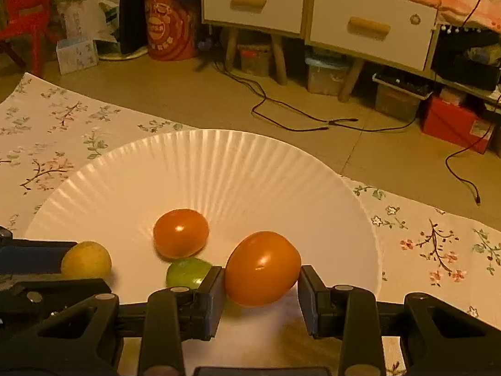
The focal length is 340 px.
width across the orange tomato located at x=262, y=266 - 29 millimetres.
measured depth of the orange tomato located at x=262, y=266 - 137 millimetres.
